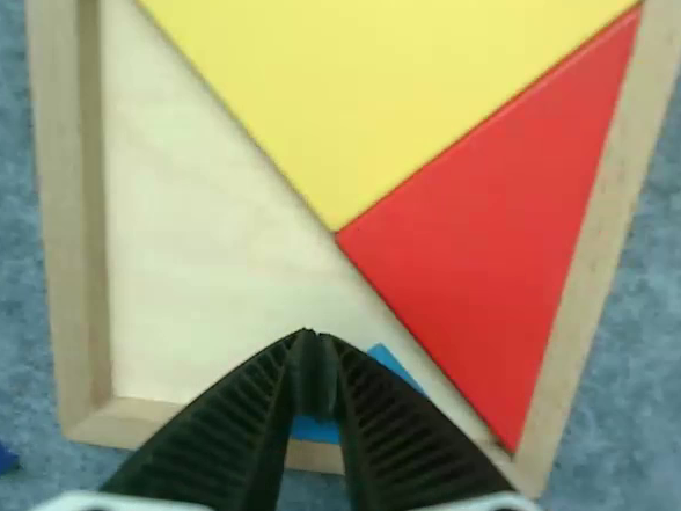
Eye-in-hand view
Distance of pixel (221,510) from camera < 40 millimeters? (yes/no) no
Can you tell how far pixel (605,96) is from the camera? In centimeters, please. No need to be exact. 10
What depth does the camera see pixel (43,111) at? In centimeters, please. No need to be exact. 11
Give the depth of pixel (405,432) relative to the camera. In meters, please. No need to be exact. 0.09
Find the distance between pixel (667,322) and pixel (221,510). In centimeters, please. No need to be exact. 10
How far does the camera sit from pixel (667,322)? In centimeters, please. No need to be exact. 11
